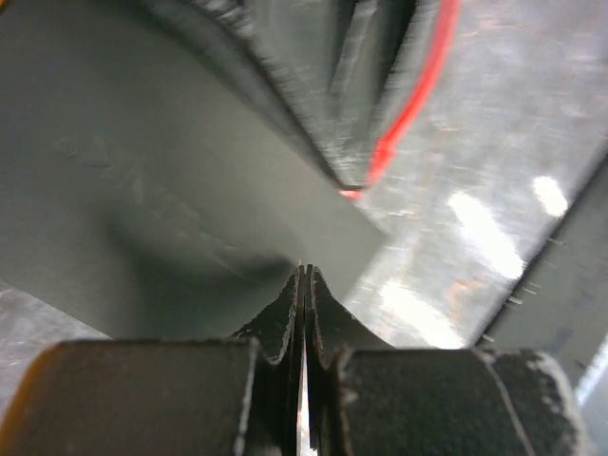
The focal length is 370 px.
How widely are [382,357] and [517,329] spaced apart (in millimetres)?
270

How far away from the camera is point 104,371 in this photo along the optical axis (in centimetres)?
3.2

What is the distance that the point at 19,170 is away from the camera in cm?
13.9

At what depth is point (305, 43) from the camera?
12.9 centimetres

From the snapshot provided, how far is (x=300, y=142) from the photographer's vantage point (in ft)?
0.593

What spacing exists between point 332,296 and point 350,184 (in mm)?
69

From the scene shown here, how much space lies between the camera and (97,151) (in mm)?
149

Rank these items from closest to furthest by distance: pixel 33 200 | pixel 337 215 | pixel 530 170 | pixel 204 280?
pixel 33 200 < pixel 204 280 < pixel 337 215 < pixel 530 170

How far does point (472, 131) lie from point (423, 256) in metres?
0.080

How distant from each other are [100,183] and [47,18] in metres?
0.062

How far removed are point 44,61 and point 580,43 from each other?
1.005 feet

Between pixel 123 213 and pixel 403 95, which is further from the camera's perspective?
pixel 403 95

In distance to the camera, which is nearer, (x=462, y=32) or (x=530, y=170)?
(x=462, y=32)

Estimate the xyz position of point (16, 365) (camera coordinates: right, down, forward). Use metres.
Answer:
(-0.114, 0.053, 0.144)

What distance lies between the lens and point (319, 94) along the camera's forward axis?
0.459 feet

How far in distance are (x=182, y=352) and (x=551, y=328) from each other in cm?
31.0

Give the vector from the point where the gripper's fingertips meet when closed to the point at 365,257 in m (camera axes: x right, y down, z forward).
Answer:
(0.032, -0.003, 0.053)

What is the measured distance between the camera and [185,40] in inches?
6.07

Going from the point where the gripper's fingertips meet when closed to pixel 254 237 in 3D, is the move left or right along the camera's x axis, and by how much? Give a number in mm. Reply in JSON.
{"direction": "left", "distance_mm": 24}

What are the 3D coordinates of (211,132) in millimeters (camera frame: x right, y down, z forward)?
(-43, -43, 164)

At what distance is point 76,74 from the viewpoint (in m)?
0.143

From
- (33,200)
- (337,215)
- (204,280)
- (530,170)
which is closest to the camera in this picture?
(33,200)

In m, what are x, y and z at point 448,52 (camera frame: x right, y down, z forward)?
(0.077, -0.098, 0.205)

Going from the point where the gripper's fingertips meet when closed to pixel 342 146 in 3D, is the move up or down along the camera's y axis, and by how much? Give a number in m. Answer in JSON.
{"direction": "up", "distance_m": 0.053}

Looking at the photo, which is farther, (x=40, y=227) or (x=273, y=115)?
(x=273, y=115)

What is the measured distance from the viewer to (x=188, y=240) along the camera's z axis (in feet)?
0.545

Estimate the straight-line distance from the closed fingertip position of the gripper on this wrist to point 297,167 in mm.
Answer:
59
